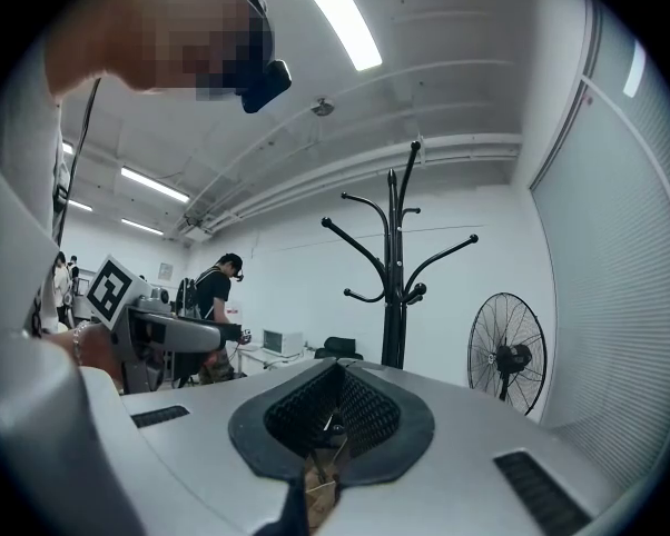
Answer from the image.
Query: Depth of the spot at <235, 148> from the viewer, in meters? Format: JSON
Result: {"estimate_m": 2.21}
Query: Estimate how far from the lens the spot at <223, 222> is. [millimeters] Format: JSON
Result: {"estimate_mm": 2904}
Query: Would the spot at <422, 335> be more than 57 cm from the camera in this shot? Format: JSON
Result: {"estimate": true}
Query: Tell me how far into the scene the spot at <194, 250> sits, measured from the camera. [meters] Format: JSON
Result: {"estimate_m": 4.75}
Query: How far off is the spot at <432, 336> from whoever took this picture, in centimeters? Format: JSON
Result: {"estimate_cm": 132}
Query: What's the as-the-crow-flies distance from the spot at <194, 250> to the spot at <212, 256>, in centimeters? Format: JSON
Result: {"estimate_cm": 187}
